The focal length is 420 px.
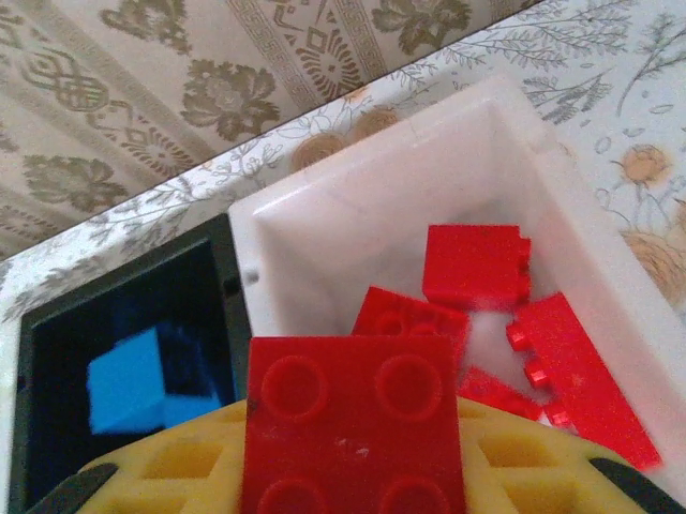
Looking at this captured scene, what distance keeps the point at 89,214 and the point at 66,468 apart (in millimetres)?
234

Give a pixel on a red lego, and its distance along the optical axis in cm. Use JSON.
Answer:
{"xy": [352, 423], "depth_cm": 6.1}

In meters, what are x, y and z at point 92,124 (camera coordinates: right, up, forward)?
(-0.168, 0.087, 0.274)

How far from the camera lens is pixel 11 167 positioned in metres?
0.289

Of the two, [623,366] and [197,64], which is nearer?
[623,366]

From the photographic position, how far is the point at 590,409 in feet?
0.476

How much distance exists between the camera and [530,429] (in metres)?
0.072

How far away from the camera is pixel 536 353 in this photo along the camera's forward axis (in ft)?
0.517

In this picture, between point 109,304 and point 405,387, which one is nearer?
point 405,387

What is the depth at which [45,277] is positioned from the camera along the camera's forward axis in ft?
1.069

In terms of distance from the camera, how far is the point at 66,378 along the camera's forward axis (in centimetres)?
19.5

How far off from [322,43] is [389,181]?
5.51 inches

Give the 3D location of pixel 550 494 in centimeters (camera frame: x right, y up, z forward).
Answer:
(2.9, -3.4, 5.9)

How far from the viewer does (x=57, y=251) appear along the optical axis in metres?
0.332

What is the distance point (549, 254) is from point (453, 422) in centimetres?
11.9

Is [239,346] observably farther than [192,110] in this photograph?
No

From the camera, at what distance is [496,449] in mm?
71

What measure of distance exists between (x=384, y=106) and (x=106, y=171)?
8.38 inches
